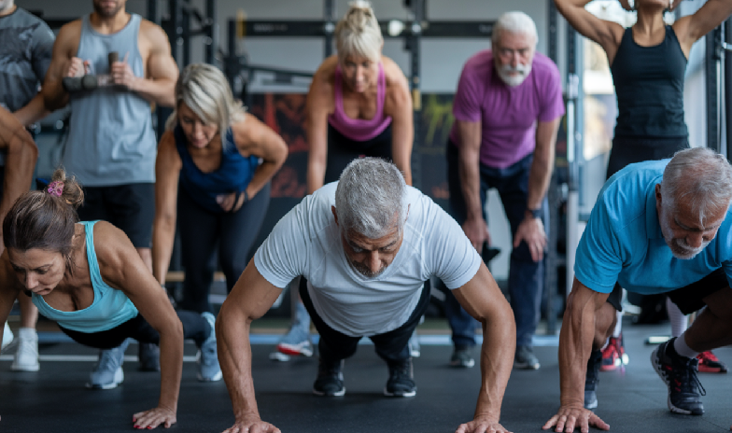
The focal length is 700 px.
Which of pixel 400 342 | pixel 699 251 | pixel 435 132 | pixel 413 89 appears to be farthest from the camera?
pixel 435 132

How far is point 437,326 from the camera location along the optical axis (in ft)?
16.8

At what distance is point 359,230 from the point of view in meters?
1.58

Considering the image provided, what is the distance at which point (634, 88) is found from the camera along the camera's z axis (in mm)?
2608

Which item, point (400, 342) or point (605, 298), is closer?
point (605, 298)

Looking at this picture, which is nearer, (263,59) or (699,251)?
(699,251)

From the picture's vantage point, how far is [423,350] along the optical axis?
3.53 meters

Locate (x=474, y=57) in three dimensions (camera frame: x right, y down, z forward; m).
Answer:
(0.46, -0.67, 2.96)

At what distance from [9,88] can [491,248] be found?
227 cm

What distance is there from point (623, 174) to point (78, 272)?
4.95ft

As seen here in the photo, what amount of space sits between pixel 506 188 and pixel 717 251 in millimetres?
1273

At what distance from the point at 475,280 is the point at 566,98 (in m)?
2.73

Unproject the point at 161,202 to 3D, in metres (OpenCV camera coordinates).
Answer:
(-0.79, -0.05, 2.68)

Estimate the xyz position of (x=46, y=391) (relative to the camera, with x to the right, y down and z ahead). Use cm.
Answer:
(-112, 61, 243)

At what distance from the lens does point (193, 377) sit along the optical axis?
2732mm

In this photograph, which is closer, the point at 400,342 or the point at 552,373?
the point at 400,342

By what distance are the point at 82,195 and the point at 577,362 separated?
56.8 inches

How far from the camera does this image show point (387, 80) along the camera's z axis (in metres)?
2.77

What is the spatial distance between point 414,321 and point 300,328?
4.19ft

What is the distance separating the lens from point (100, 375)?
252 centimetres

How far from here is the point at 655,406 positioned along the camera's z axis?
7.21 feet

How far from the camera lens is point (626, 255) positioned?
184cm

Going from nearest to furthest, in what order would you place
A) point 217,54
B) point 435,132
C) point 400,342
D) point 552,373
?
point 400,342 < point 552,373 < point 217,54 < point 435,132
